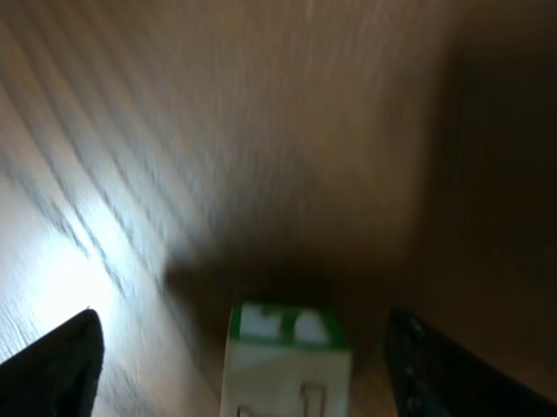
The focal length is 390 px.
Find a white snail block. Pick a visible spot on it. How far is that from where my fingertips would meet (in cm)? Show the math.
Where the fingertips would meet: at (236, 342), depth ≈ 9.5 cm
White snail block: at (286, 352), depth ≈ 8.9 cm
Forward = object depth - fingertip depth = 8.9 - 9.5 = -0.6 cm
Right of the fingertips ≈ 1.2 cm
Down from the fingertips ≈ 0.0 cm
Straight-line distance = sqrt(forward^2 + right^2 + down^2) = sqrt((-0.6)^2 + 1.2^2 + 0.0^2) = 1.3 cm
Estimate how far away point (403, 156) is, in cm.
11.3
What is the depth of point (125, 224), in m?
0.119
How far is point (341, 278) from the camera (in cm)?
11.7
